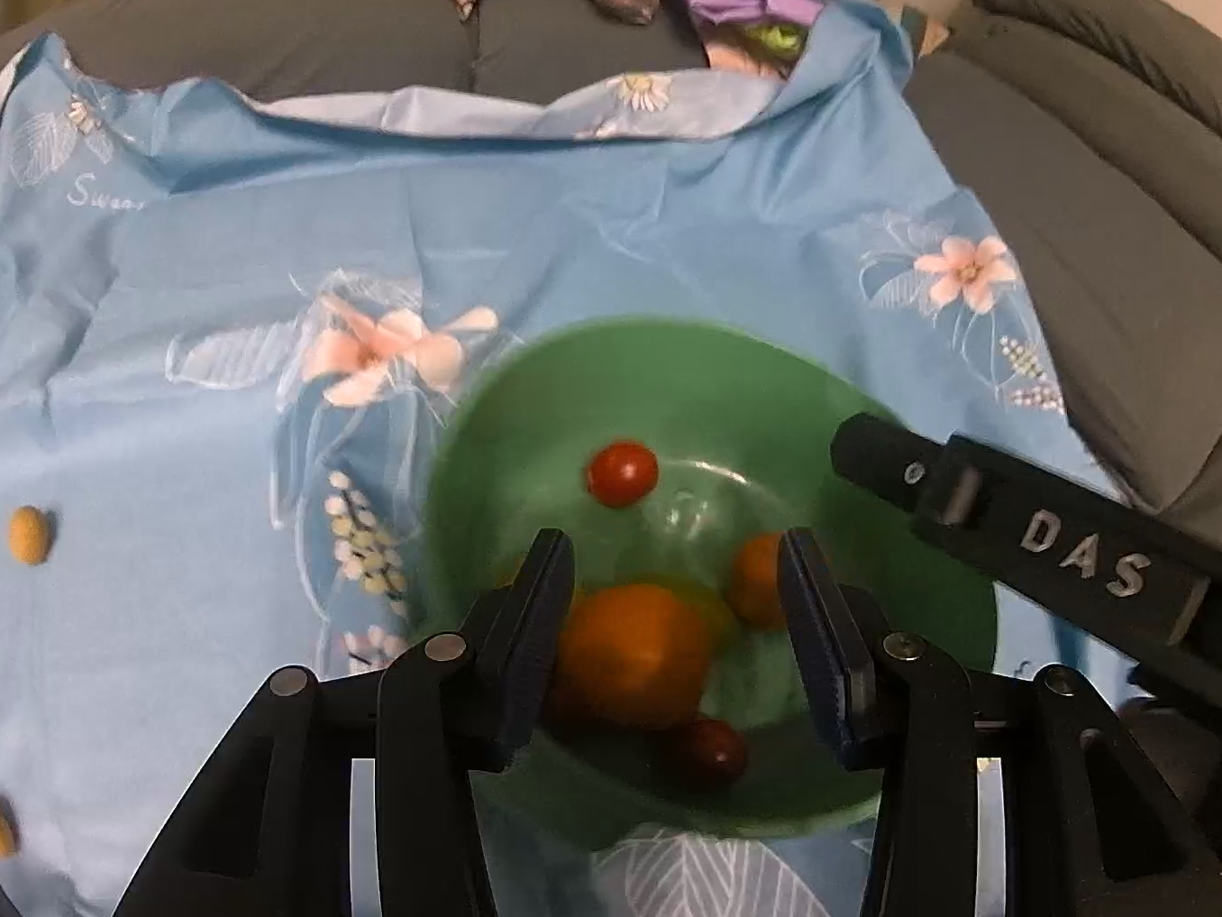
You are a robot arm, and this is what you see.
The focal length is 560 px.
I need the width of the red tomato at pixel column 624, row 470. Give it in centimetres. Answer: Roughly 3.3 centimetres
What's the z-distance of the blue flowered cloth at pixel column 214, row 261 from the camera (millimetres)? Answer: Roughly 266 millimetres
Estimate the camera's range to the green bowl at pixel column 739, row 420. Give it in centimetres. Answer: Roughly 26.6 centimetres
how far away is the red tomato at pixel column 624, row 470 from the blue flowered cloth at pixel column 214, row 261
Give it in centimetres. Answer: Roughly 31.6 centimetres
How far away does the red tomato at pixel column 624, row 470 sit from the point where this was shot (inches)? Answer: Roughly 9.4 inches
